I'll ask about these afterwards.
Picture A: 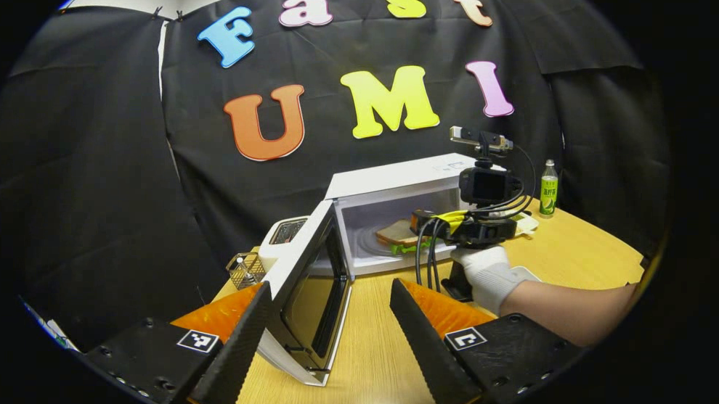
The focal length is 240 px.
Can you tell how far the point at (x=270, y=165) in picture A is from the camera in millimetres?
761
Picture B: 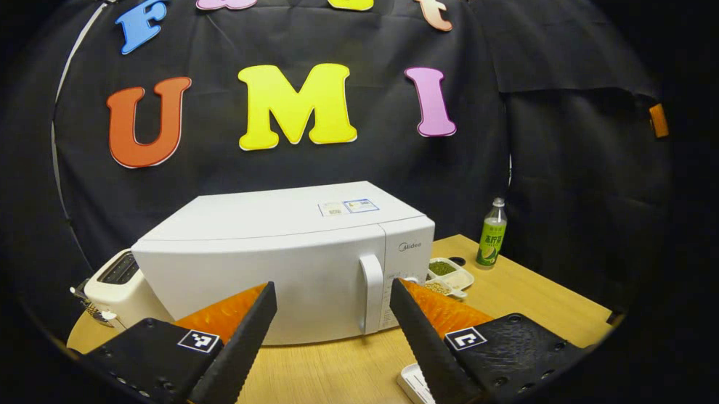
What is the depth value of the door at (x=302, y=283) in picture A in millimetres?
263
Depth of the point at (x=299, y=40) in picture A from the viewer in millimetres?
657
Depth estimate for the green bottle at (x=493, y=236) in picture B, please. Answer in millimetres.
467
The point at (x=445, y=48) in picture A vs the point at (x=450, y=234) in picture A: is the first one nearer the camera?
Nope
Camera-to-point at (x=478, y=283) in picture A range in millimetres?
257
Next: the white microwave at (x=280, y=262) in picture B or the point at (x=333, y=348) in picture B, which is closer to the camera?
white microwave at (x=280, y=262) in picture B
